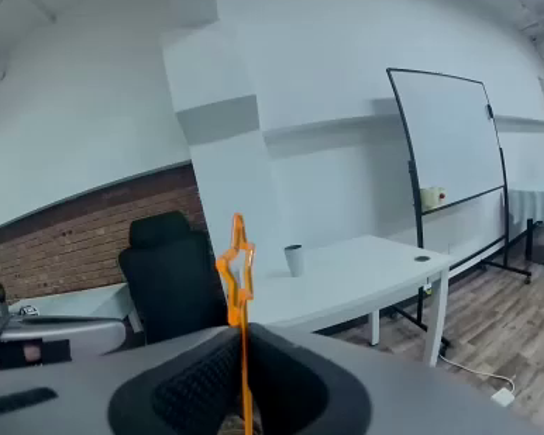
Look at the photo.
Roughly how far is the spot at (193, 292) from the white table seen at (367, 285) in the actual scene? Somewhere around 87.8 cm.
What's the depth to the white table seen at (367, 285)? Depth: 66.8 cm.
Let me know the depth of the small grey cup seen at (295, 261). Depth: 84.3 cm.
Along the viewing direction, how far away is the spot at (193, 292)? 108.7 cm or so.
